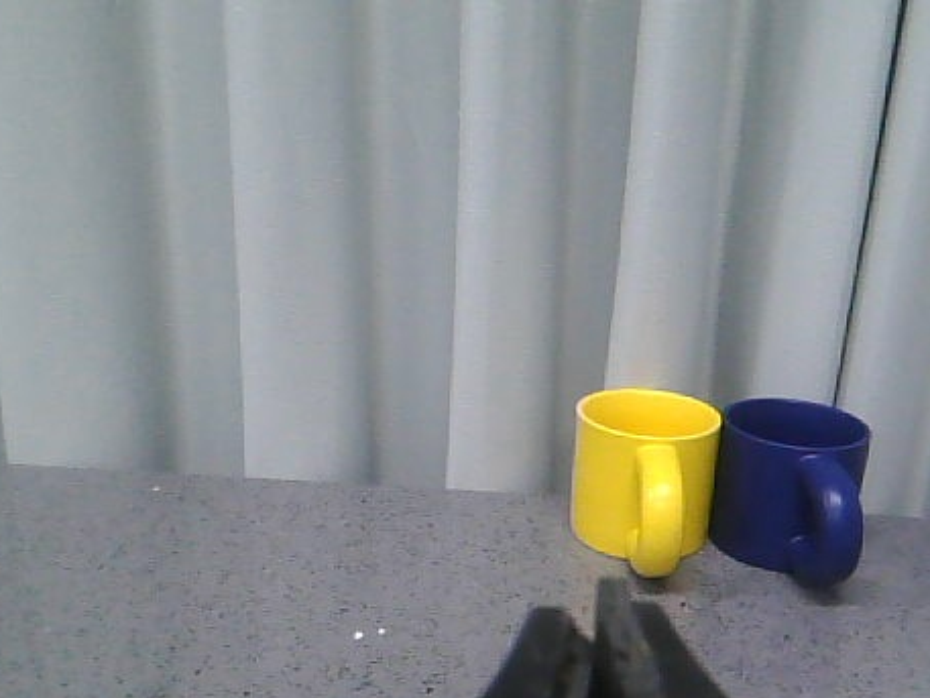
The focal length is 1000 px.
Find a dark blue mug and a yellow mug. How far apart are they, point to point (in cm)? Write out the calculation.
Dark blue mug: at (794, 456), depth ≈ 56.9 cm
Yellow mug: at (644, 442), depth ≈ 57.2 cm
Gap across the image ≈ 8.6 cm
Depth gap = 57.2 − 56.9 = 0.3 cm
Straight-line distance = √(gap across the image² + depth gap²) = √(8.6² + 0.3²) = 8.6 cm
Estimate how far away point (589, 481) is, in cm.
60.6
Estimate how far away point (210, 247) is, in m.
0.647
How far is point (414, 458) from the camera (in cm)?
70.4
